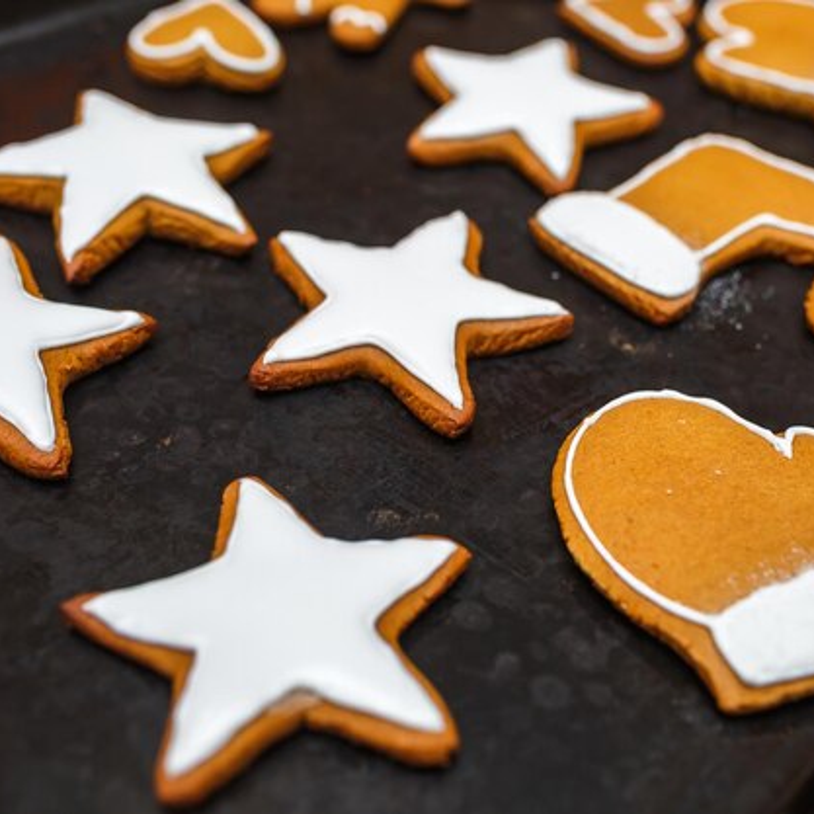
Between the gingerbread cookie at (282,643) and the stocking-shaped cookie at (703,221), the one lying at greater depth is the stocking-shaped cookie.
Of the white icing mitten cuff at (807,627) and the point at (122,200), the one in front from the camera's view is the white icing mitten cuff at (807,627).
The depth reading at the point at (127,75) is 43.4 cm.
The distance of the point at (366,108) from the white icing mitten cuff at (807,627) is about 18.7 cm.
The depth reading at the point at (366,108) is 43.0 cm.
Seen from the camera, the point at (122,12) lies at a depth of 45.0 cm.
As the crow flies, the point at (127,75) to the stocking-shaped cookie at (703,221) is 15.2 cm.
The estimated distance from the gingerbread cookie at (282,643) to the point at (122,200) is 12.4 cm.
